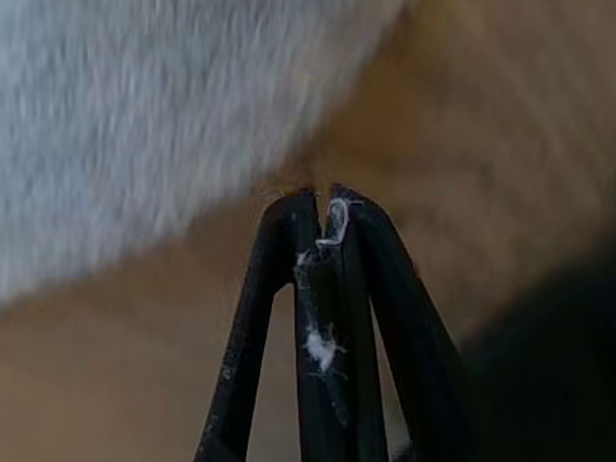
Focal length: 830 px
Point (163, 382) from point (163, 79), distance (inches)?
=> 9.0 inches
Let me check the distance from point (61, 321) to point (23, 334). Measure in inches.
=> 0.8 inches
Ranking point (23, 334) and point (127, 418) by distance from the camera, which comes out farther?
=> Point (127, 418)
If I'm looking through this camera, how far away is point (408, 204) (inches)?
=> 15.1 inches
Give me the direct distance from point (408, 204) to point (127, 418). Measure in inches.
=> 8.6 inches
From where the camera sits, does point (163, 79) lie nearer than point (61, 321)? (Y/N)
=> Y
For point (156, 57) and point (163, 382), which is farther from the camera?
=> Point (163, 382)
